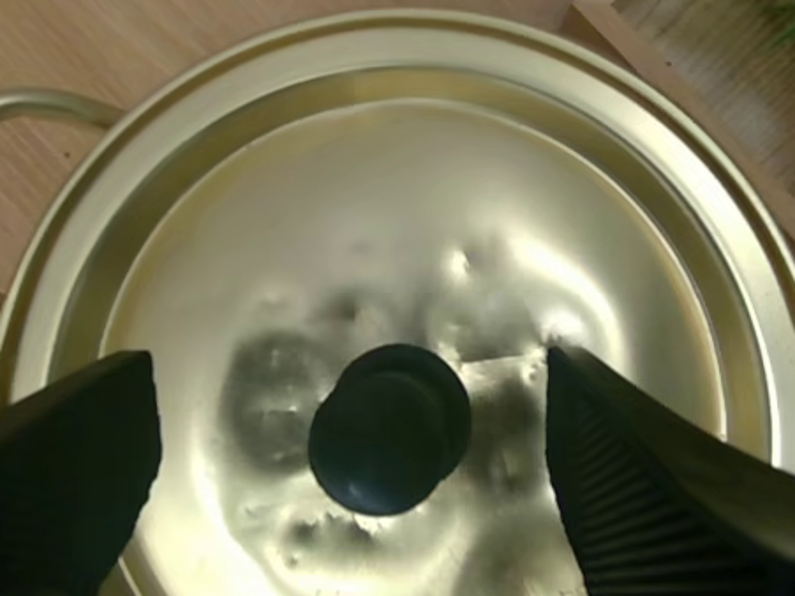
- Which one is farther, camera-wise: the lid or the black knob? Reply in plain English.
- That's the lid.
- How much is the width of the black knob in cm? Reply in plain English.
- Something like 2.3 centimeters.
